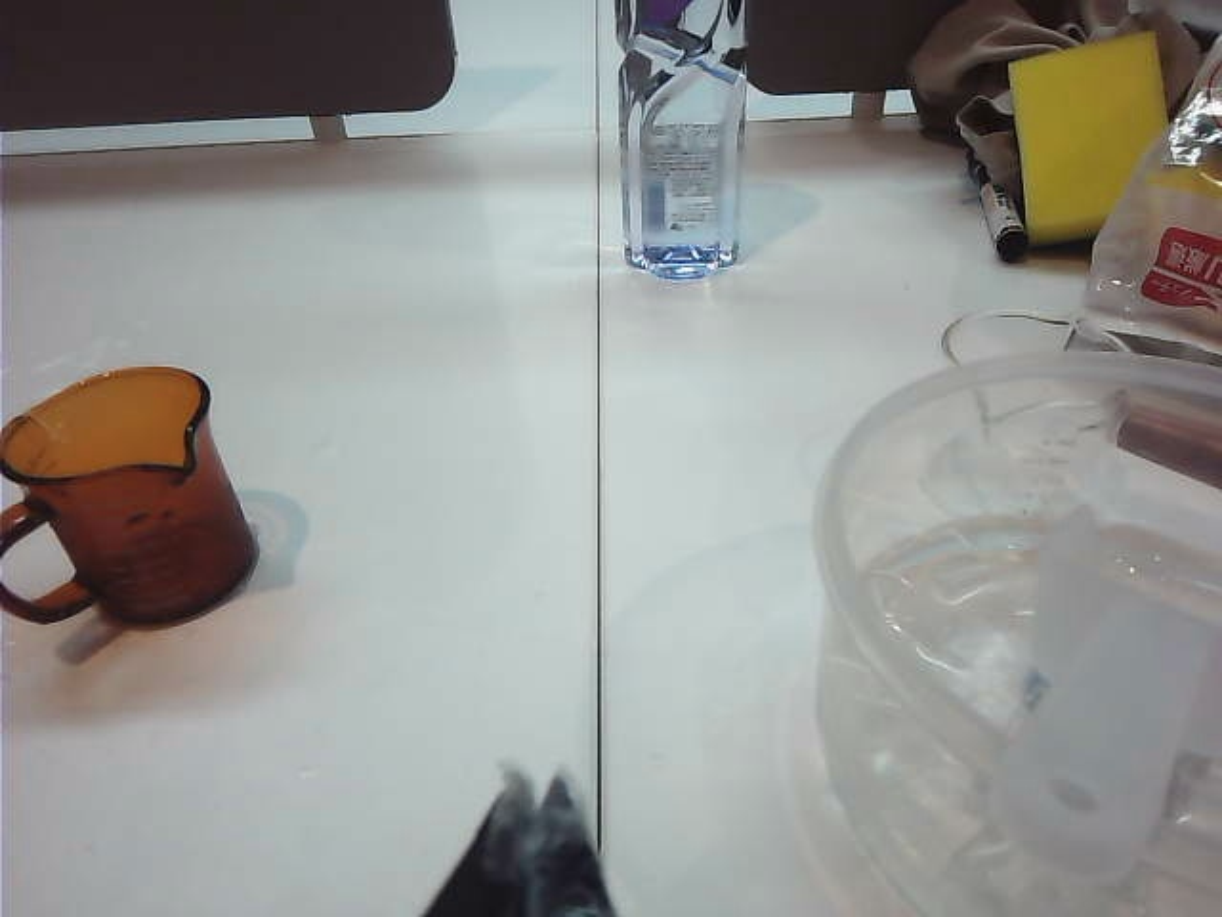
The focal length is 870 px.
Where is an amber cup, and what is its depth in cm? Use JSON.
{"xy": [117, 499], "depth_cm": 24.3}
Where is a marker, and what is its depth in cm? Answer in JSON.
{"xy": [995, 214], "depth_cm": 47.1}
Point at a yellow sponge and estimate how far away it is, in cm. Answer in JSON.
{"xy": [1083, 106], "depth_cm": 44.2}
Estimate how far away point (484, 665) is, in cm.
25.7
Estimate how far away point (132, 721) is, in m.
0.246
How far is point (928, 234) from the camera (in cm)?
48.3
